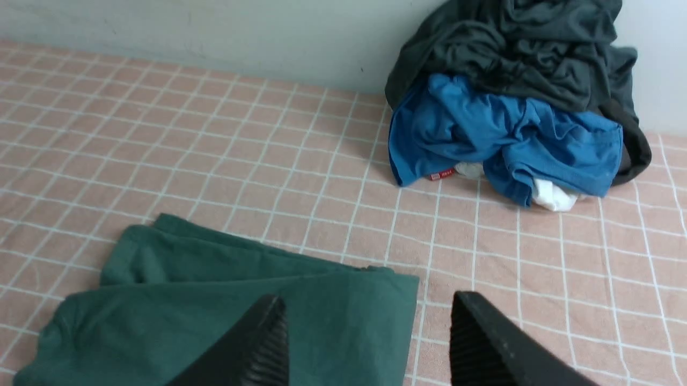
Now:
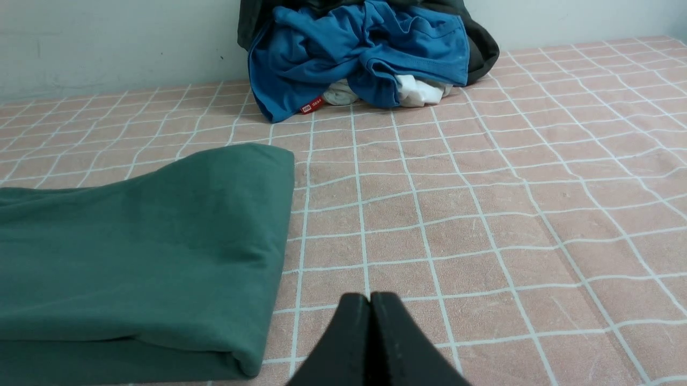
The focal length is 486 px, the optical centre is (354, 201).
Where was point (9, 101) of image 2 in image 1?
[157, 61]
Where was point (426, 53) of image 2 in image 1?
[573, 160]
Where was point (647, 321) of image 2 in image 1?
out of view
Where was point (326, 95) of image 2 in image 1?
[457, 166]
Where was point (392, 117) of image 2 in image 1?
[517, 216]
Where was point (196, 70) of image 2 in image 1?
[334, 77]
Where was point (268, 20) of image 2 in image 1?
[420, 82]
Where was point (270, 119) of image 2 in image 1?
[399, 183]
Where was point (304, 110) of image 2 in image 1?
[432, 177]
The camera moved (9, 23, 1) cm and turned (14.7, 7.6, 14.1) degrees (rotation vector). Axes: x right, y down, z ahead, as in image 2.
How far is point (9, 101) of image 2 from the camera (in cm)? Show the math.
In image 1: (157, 61)
Lens distortion: small
With the camera's turn undone = (157, 61) rotated by (-14.7, -7.6, -14.1) degrees = (70, 245)
Shift in y = 245 - 101 = 144 px
Pixels from centre = 245 - 201 = 44 px
Depth = (focal length · move down - pixels from centre · move ahead) / shift = (486 · 23 - 44 · 1) / 144 = (11178 - 44) / 144 = 11134 / 144 = 77.3 cm
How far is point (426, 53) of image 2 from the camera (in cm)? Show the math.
In image 1: (573, 160)
Lens distortion: small
With the camera's turn undone = (573, 160) rotated by (-14.7, -7.6, -14.1) degrees = (499, 241)
Shift in y = 241 - 53 = 188 px
Pixels from centre = 241 - 201 = 40 px
Depth = (focal length · move down - pixels from centre · move ahead) / shift = (486 · 23 - 40 · 1) / 188 = (11178 - 40) / 188 = 11138 / 188 = 59.2 cm
